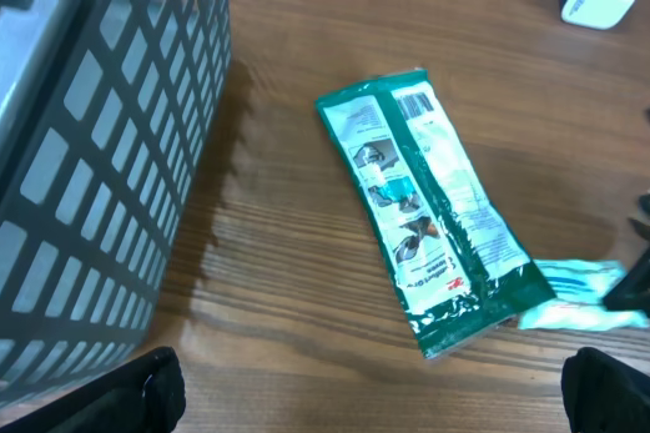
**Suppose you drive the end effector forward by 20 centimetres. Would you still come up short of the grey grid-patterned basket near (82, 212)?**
no

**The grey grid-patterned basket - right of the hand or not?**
no

